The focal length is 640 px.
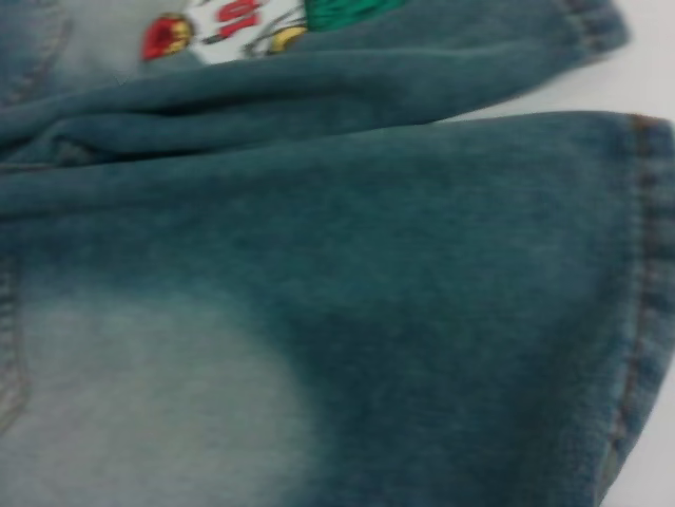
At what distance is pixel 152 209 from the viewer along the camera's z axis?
0.278 metres

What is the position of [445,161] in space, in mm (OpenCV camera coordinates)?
(40, -37, 254)

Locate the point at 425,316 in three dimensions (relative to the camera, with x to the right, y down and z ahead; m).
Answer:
(0.030, 0.023, 0.238)

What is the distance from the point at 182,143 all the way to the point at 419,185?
0.348 ft

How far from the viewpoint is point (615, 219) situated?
0.768 ft

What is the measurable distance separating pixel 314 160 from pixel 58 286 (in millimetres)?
126

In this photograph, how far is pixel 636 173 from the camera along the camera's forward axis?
238 mm

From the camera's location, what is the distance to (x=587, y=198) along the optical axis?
0.782ft

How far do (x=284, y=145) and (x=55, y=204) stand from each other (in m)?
0.105

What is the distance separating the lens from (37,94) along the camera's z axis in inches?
12.86

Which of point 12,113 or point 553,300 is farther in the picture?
point 12,113

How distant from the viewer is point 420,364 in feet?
0.769

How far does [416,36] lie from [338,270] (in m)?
0.110

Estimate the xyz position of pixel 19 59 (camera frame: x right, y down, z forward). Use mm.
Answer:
(-170, -102, 337)

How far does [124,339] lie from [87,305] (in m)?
0.026

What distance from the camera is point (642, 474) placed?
21.4 cm

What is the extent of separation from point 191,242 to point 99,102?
0.257 ft

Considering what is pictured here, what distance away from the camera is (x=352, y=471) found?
227 mm

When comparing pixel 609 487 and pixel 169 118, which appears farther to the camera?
pixel 169 118

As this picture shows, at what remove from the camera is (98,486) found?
24.5cm
